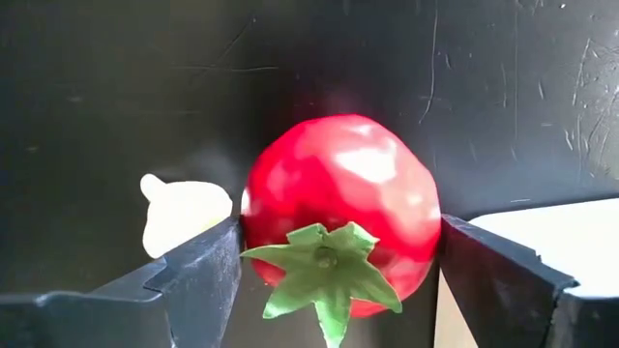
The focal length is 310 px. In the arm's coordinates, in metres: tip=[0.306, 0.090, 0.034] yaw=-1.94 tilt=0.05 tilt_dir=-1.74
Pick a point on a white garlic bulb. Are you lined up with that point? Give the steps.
White garlic bulb: pixel (184, 210)
Going straight down, the gripper lands at: (346, 228)
Error right in the picture ≈ -0.063 m
Error up in the picture ≈ -0.002 m
Picture right, in the arm's axes = (cos(yaw), sin(yaw)) = (cos(-1.94), sin(-1.94)) = (-0.361, -0.933)
Picture up, in the arm's axes = (-sin(yaw), cos(yaw)) = (0.933, -0.361)
Move = error right × picture right + error up × picture up = -0.063 × (-0.361, -0.933) + (-0.002) × (0.933, -0.361) = (0.021, 0.060) m
New position = tip + move = (0.306, 0.090) + (0.021, 0.060) = (0.327, 0.150) m
Length of the move = √(0.021² + 0.060²) = 0.064 m
Lined up (within 0.02 m)? 0.064 ≥ 0.02, so no
